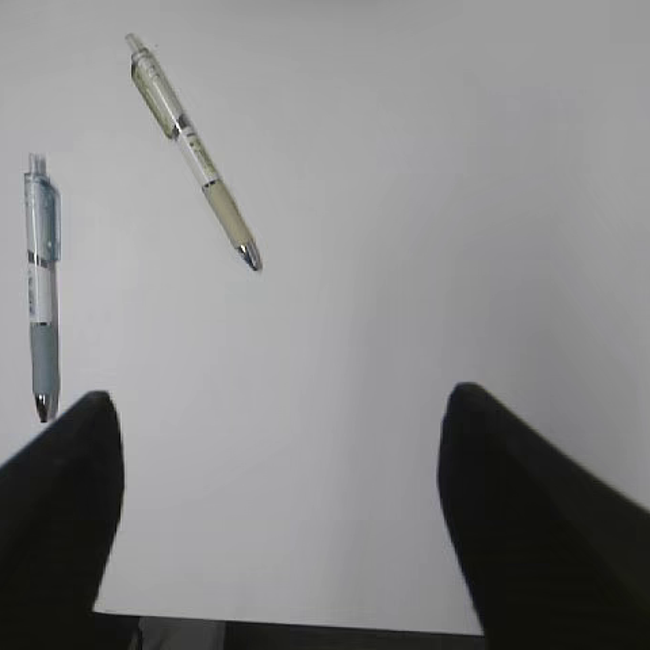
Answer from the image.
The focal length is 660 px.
Say the move that gets the fingers lined up with the beige pen at column 146, row 73.
[a] left by 6.9 centimetres, up by 3.5 centimetres
[b] right by 6.9 centimetres, up by 3.5 centimetres
[c] left by 6.9 centimetres, down by 3.5 centimetres
[d] right by 6.9 centimetres, down by 3.5 centimetres
a
Estimate how much forward motion is left before the fingertips come level with the beige pen at column 146, row 73.
[a] 40.2 centimetres
[b] 28.1 centimetres
b
